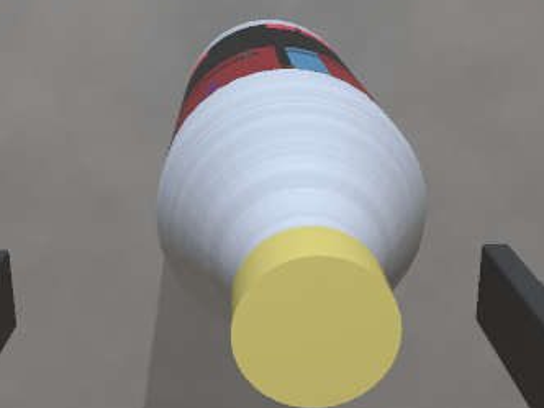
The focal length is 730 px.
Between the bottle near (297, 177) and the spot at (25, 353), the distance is 23.1 cm.
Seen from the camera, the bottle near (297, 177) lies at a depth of 15.1 cm.
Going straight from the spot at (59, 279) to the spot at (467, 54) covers 19.9 cm.
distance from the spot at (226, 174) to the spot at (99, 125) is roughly 15.7 cm
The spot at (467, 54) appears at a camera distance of 29.8 cm.
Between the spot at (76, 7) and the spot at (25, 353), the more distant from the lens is the spot at (25, 353).
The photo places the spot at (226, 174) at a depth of 15.8 cm.
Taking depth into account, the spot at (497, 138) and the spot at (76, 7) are 18.2 cm apart.
